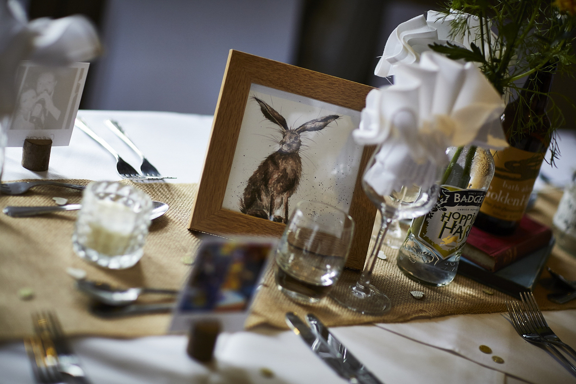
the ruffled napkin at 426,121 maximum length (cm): 15.1
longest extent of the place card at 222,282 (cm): 10.9
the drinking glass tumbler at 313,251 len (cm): 11.0
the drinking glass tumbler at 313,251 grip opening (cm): 7.5
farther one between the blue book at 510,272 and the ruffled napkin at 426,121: blue book
